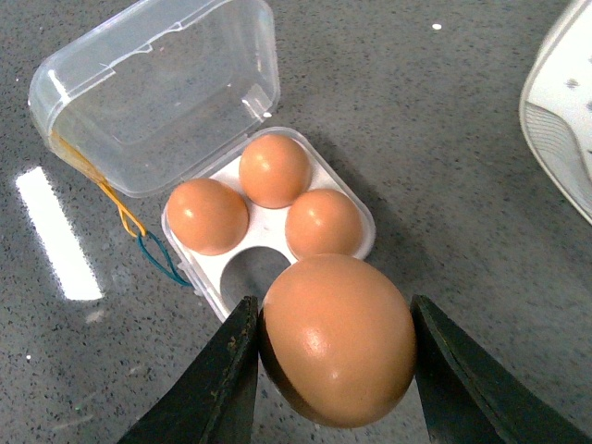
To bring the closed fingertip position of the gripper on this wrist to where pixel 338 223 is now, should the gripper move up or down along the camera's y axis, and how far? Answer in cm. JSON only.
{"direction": "up", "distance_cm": 2.4}

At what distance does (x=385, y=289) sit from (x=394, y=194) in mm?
162

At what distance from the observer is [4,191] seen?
281 mm

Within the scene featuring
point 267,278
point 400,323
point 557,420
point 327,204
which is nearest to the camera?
point 557,420

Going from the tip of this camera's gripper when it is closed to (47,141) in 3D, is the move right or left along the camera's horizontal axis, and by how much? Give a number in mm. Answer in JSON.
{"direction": "left", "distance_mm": 100}

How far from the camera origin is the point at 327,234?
0.185 meters

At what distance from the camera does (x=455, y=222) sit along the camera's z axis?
9.00 inches

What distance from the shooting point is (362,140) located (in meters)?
0.259

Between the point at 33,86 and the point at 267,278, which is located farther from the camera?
the point at 267,278

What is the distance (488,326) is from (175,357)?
0.187m

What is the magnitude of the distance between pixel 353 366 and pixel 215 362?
0.029 metres

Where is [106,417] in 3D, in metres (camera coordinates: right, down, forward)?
(-0.114, 0.115, 0.220)

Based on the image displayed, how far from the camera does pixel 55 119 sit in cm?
13.0

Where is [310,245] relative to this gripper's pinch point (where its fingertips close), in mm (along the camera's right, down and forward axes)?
(-1, -13, 87)

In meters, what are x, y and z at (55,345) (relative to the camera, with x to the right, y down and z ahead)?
(-0.157, 0.078, 0.238)

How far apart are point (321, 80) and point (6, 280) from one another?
10.58 inches

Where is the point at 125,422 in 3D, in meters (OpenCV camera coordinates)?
(-0.102, 0.117, 0.217)

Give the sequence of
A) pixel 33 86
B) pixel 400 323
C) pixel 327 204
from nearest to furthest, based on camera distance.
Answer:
pixel 400 323 < pixel 33 86 < pixel 327 204

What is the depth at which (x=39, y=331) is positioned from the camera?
0.794 feet

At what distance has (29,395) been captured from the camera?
22.9 centimetres

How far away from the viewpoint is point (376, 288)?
0.090 m

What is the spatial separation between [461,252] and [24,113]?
0.356 m

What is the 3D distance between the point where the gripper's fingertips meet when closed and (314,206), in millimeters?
93

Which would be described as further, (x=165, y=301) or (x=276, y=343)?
(x=165, y=301)

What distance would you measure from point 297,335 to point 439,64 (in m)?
0.254

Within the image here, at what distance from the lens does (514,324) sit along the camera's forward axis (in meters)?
0.206

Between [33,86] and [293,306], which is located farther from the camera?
[33,86]
